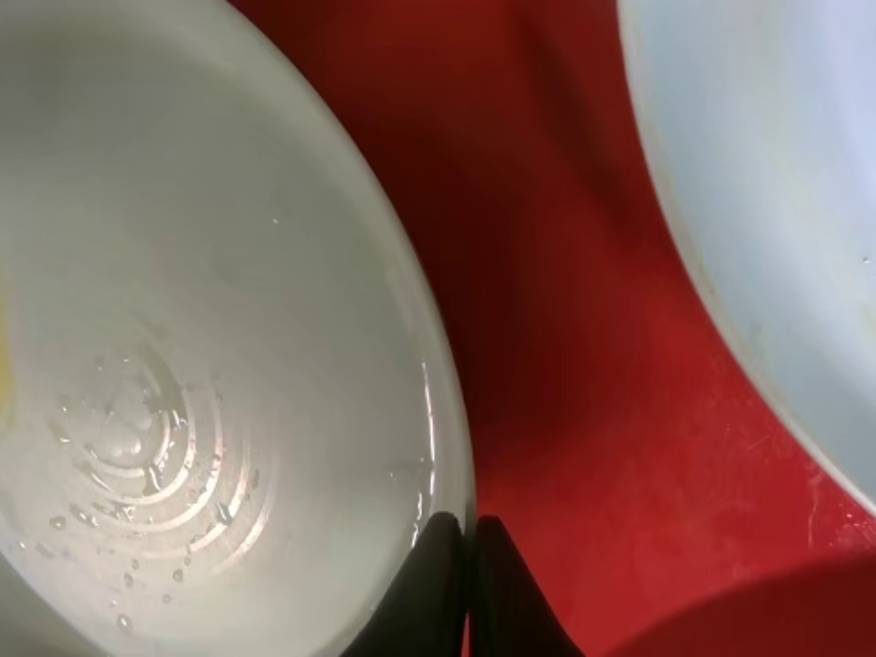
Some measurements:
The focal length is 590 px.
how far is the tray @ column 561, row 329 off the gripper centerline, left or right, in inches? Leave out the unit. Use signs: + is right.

0.6

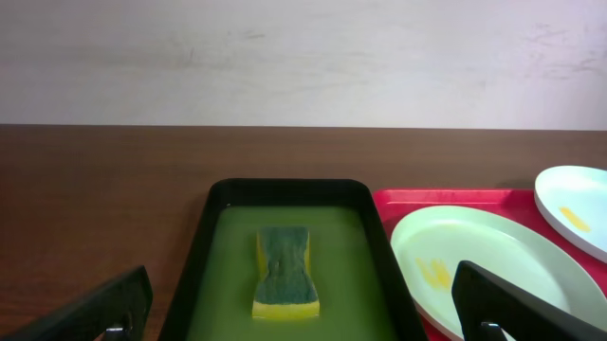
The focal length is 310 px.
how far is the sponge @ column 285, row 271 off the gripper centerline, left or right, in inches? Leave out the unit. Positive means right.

-0.6

